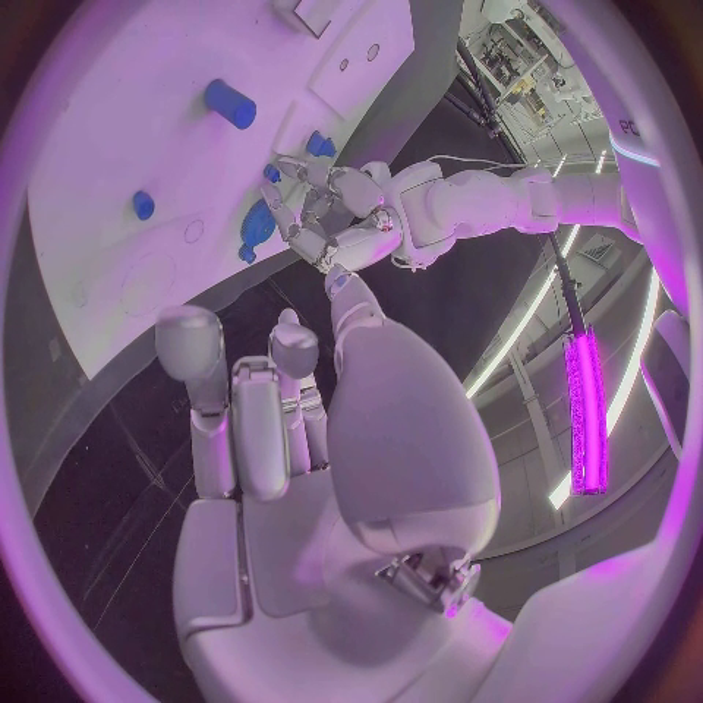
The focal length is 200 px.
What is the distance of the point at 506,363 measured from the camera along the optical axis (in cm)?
214.2

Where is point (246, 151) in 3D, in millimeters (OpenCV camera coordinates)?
(-95, -156, 141)

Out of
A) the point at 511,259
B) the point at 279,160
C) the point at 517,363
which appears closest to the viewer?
the point at 279,160

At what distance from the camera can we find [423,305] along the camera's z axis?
1072mm

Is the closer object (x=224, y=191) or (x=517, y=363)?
(x=224, y=191)

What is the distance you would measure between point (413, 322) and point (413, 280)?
0.641 feet

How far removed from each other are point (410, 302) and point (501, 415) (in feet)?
7.257

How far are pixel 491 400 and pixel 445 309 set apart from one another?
1.976 metres

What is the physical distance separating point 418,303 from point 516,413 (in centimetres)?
223.4

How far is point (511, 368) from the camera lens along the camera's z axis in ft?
6.864

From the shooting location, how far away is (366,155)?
1.230 ft

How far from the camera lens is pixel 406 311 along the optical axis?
42.63 inches

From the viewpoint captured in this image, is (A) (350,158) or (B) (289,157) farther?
(A) (350,158)

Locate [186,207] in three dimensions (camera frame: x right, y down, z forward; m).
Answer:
(-0.140, -0.102, 0.124)

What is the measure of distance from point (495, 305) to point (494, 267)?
7.76 inches

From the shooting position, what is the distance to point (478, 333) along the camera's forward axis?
1.092 meters

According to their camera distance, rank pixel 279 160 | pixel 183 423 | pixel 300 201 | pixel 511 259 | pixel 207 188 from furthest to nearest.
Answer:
pixel 511 259, pixel 183 423, pixel 300 201, pixel 279 160, pixel 207 188

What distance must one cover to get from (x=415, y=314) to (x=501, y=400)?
7.007ft

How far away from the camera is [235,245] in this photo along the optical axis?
0.232 meters

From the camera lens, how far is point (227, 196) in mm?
163

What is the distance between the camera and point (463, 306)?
1.057m

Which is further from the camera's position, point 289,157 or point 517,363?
point 517,363

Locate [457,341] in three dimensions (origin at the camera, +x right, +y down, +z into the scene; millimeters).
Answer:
(705, -44, 1113)
